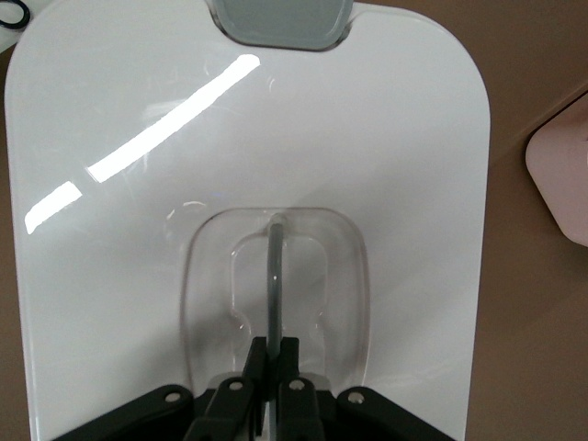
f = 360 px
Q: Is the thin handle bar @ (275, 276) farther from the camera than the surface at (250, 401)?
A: Yes
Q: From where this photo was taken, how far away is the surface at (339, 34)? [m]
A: 0.165m
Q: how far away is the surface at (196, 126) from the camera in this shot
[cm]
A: 16.1cm
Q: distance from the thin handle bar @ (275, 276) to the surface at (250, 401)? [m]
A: 0.057m
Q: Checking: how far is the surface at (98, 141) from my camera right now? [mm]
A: 154mm
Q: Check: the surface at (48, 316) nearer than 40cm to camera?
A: Yes
